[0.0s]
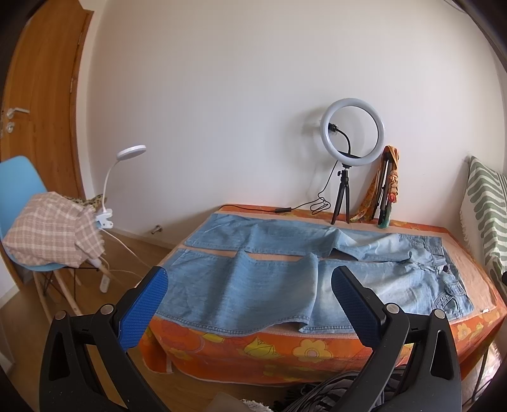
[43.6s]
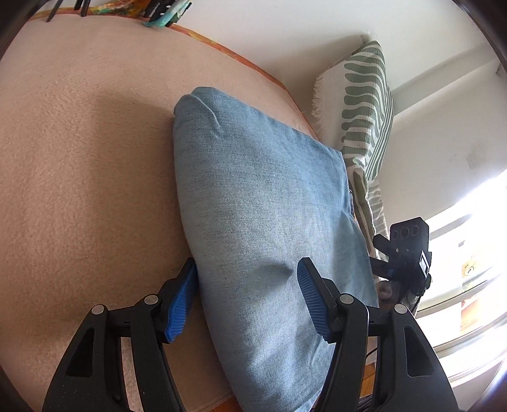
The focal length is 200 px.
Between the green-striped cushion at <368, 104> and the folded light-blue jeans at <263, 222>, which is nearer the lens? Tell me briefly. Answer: That would be the folded light-blue jeans.
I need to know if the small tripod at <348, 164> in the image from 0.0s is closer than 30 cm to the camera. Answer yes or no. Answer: No
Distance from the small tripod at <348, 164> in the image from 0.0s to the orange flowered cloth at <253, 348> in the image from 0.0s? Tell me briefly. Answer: Best guess: 63.2 cm.
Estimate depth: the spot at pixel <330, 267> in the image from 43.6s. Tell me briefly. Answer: The depth is 16.1 cm.
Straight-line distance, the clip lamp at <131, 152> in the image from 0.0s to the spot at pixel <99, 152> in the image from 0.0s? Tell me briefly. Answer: Around 100.3 cm, point to point.
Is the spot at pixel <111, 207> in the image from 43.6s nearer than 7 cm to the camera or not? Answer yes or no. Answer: No
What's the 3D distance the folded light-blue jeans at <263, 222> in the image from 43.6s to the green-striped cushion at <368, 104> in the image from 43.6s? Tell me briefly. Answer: roughly 60.9 cm
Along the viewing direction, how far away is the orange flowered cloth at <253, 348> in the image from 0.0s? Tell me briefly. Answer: 27.6 cm or so.
